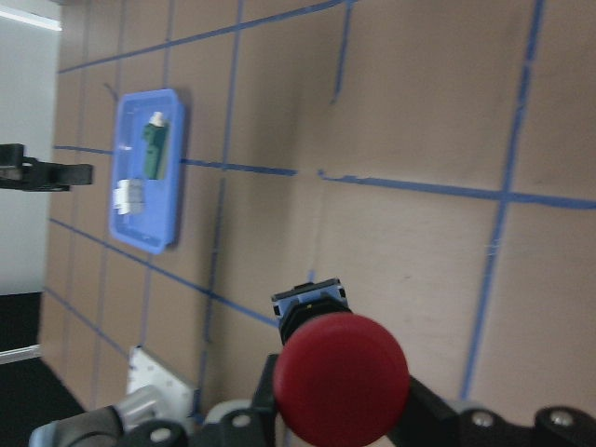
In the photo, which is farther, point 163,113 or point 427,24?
point 163,113

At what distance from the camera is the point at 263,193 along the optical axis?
0.563 meters

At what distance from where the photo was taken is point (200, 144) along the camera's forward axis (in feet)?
2.038

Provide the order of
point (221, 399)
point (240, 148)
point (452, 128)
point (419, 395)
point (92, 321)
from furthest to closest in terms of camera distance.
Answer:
point (92, 321), point (221, 399), point (240, 148), point (452, 128), point (419, 395)

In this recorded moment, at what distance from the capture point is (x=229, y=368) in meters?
0.596

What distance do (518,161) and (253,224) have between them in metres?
0.315

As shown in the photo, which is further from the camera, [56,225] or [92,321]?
[56,225]

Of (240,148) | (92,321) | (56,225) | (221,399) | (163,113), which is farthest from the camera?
(56,225)

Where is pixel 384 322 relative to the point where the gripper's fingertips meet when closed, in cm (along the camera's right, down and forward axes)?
(8.2, 5.3, 32.3)

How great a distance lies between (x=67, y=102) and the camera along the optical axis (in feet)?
3.381

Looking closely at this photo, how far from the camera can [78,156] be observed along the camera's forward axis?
96.9 centimetres

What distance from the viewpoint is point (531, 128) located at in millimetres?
425

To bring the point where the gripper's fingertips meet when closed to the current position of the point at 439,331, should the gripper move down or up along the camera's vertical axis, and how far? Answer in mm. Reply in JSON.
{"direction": "down", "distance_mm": 57}

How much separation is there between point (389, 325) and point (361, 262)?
76mm

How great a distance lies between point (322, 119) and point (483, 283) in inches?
10.27

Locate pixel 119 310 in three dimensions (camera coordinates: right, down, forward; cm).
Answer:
(-35.3, 17.1, 84.9)

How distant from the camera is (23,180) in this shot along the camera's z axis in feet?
1.490

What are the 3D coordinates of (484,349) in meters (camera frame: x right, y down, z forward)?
(0.186, 0.127, 0.436)

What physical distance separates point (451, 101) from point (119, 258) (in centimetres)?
67.0

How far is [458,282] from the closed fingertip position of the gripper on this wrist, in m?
0.328

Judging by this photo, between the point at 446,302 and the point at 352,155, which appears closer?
the point at 446,302

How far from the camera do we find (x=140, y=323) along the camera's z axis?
0.795m

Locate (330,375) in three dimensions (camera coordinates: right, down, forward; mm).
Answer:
(9, 43, 123)

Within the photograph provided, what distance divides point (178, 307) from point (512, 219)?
0.502m

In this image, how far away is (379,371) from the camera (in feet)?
0.407

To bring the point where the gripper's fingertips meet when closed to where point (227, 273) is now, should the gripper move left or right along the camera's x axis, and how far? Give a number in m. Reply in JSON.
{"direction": "left", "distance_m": 0.110}

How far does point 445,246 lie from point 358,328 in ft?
1.178
